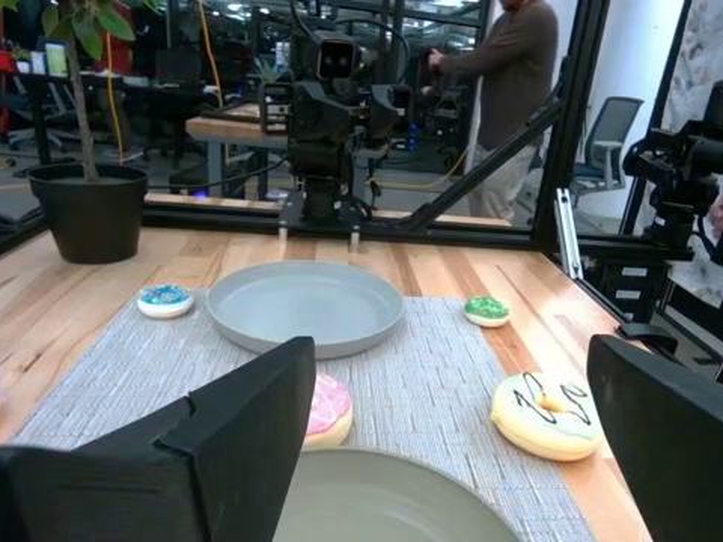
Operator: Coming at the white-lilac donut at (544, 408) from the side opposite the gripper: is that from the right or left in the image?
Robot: Right.
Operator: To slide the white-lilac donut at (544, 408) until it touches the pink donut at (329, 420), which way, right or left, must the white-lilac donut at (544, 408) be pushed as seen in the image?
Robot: Left.
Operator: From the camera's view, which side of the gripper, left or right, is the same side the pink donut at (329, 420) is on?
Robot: Left.
